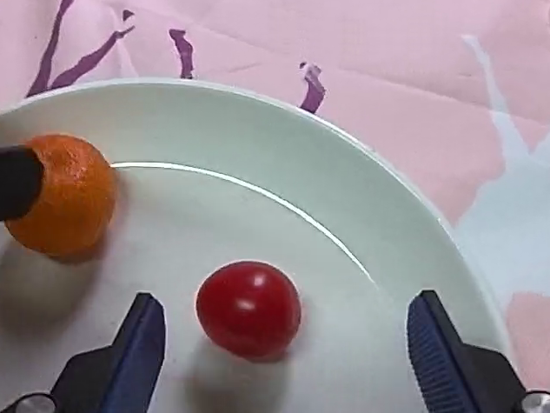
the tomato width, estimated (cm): 3.2
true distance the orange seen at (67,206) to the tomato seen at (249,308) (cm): 7.0
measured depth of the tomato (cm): 15.2
